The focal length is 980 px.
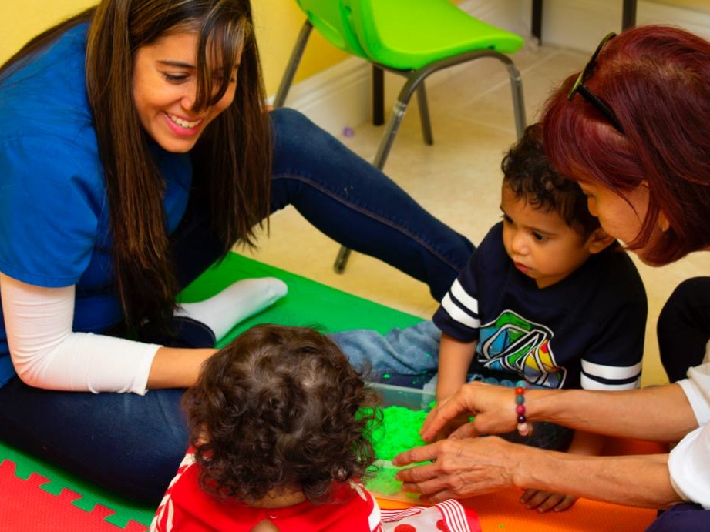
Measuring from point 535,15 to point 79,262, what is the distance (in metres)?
2.45

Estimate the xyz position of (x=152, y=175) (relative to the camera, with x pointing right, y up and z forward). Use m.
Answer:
(-0.31, 0.14, 1.50)

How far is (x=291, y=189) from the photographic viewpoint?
1.88 metres

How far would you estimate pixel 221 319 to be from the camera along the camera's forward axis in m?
1.96

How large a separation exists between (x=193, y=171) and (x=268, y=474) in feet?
2.57

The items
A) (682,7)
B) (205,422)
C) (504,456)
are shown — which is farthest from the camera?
(682,7)

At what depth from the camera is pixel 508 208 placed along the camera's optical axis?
1505 millimetres

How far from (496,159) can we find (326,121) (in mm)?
509

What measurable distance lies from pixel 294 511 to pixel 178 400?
0.46m

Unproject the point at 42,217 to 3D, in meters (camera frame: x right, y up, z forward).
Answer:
(-0.43, 0.07, 1.36)

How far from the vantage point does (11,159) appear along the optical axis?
1.35 m

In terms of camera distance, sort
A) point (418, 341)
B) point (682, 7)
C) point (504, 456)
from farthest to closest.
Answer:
point (682, 7) > point (418, 341) > point (504, 456)

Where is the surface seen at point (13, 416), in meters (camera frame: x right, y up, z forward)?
(-0.55, -0.24, 1.59)

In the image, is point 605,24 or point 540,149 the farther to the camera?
point 605,24

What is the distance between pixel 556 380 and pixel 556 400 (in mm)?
218

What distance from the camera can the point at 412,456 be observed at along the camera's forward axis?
153 centimetres

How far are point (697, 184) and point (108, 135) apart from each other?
2.68ft

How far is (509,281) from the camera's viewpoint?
1.61 meters

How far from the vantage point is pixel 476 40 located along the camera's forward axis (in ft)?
7.42

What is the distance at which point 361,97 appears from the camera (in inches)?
117

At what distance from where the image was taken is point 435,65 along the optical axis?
2217 millimetres

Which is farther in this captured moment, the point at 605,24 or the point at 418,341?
the point at 605,24
